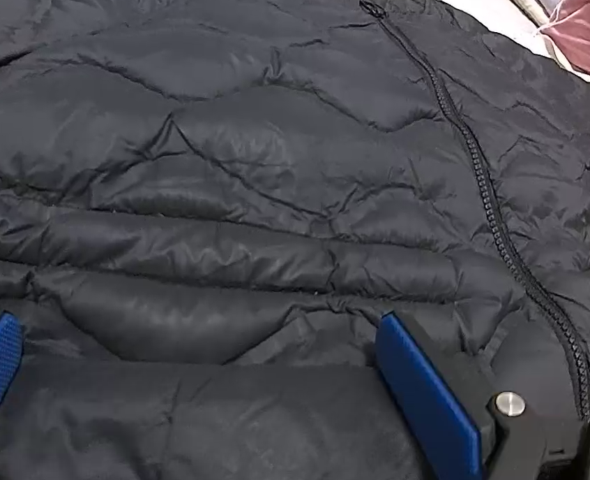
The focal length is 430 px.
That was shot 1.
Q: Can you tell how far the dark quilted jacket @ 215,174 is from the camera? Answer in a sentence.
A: The dark quilted jacket @ 215,174 sits 0.154 meters from the camera.
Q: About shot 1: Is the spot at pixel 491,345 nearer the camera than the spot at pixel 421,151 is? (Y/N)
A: Y.
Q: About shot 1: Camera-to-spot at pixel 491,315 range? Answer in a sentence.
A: The distance between the lens and the spot at pixel 491,315 is 0.171 meters.
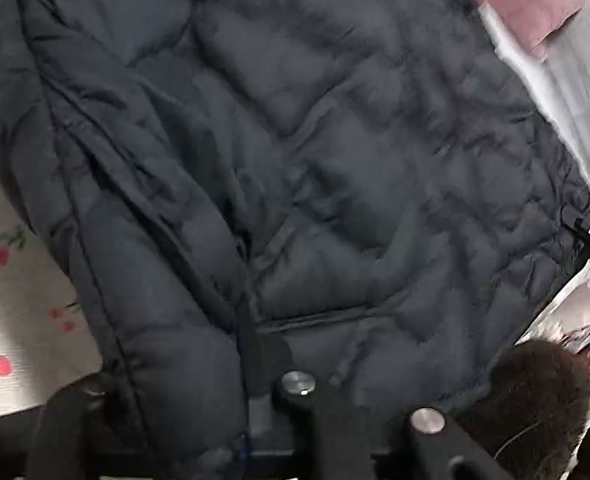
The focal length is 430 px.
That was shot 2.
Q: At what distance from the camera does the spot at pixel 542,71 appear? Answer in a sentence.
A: Relative to the camera, the spot at pixel 542,71 sits at a depth of 1.041 meters.
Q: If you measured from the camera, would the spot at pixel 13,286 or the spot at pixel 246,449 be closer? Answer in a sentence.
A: Of the spot at pixel 13,286 and the spot at pixel 246,449, the shallower in depth is the spot at pixel 246,449.
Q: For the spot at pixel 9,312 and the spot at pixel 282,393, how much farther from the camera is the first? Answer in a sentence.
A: How much farther the spot at pixel 9,312 is than the spot at pixel 282,393 from the camera: 0.027 meters.
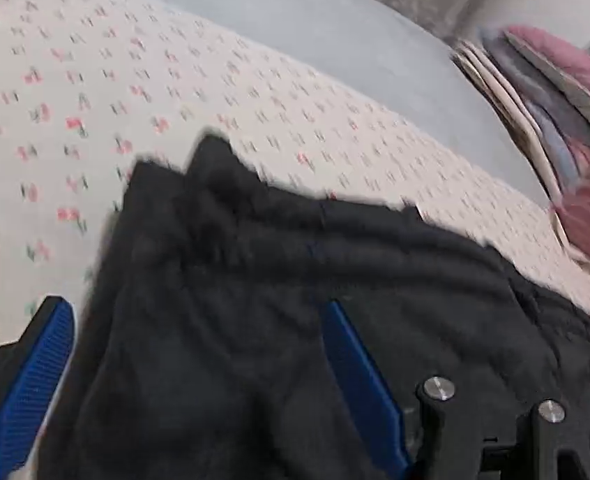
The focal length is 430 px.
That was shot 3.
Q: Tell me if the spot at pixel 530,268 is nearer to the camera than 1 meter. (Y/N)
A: Y.
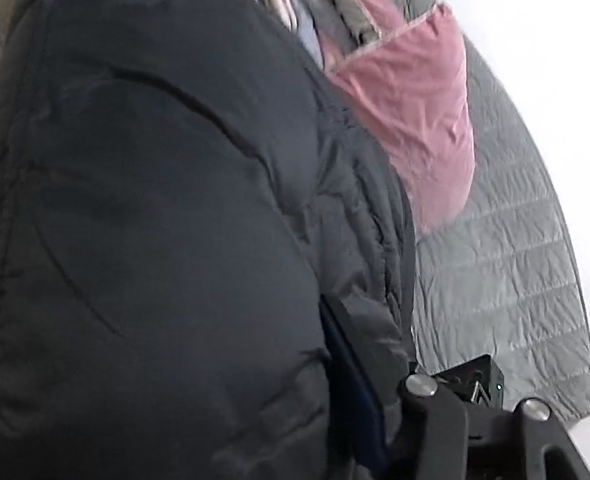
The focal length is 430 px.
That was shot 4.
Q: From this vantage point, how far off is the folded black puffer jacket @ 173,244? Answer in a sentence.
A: From the lens, the folded black puffer jacket @ 173,244 is about 0.077 meters away.
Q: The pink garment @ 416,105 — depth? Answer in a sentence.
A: The pink garment @ 416,105 has a depth from the camera of 0.761 meters.
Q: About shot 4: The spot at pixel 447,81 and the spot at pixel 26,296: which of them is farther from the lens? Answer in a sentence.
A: When the spot at pixel 447,81 and the spot at pixel 26,296 are compared by camera distance, the farther is the spot at pixel 447,81.
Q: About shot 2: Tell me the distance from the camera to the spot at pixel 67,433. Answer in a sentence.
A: From the lens, the spot at pixel 67,433 is about 0.062 meters away.
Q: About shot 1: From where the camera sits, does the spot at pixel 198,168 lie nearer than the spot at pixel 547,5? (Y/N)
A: Y.
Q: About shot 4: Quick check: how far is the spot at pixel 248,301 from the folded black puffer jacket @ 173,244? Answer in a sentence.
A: The distance of the spot at pixel 248,301 from the folded black puffer jacket @ 173,244 is about 0.019 meters.
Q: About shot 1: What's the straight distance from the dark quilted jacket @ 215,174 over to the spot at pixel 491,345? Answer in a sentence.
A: The distance from the dark quilted jacket @ 215,174 to the spot at pixel 491,345 is 0.137 meters.
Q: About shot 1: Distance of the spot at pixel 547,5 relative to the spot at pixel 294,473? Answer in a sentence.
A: distance from the spot at pixel 294,473 to the spot at pixel 547,5 is roughly 0.950 meters
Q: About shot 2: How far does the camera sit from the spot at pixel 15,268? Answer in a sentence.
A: The distance from the camera to the spot at pixel 15,268 is 0.112 meters.
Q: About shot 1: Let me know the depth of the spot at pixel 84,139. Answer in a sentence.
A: From the look of it, the spot at pixel 84,139 is 0.136 meters from the camera.
